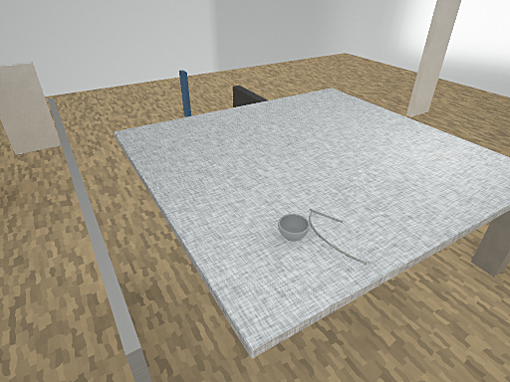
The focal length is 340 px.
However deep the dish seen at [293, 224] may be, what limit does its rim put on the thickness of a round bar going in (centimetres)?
7.1
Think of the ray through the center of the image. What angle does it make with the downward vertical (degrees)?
56
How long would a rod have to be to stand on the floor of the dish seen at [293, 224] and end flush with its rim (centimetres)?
3.2
